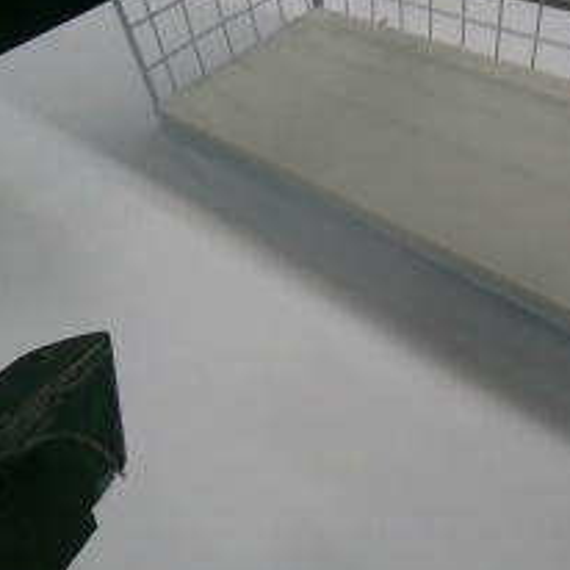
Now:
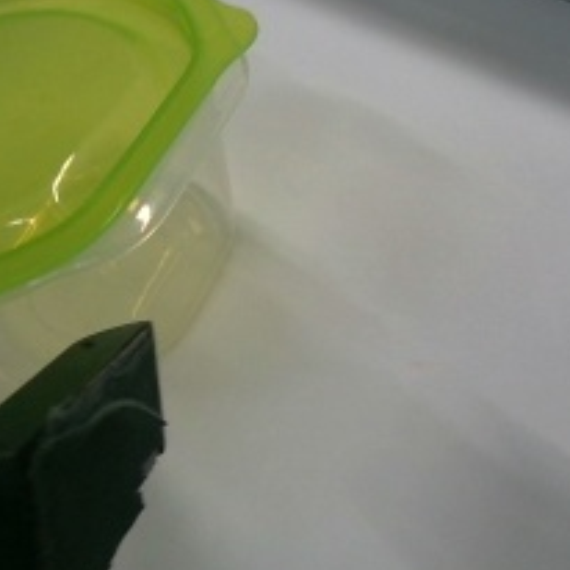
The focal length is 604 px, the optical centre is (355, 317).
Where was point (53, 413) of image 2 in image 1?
on the gripper
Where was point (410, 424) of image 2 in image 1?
out of view
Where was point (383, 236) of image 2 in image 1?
[358, 509]
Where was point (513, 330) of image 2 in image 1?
out of view
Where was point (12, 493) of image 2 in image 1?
on the gripper
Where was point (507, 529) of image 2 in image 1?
out of view
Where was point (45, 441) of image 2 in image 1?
on the gripper
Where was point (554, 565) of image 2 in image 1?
out of view
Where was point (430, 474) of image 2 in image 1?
out of view
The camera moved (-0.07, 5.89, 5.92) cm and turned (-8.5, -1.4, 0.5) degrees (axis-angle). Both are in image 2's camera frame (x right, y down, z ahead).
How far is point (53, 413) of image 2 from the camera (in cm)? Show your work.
Match in image 1: it moves with the camera, so can't triangulate
Depth by eye ≈ 6.8 cm
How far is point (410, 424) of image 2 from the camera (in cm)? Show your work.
Match in image 1: out of view, so can't triangulate
Depth by eye ≈ 13.9 cm
